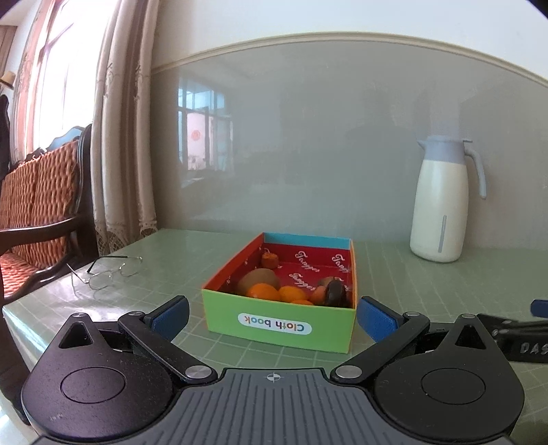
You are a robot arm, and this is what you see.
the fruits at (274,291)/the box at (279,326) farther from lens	The fruits
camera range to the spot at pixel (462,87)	432 mm
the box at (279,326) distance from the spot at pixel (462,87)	692 mm
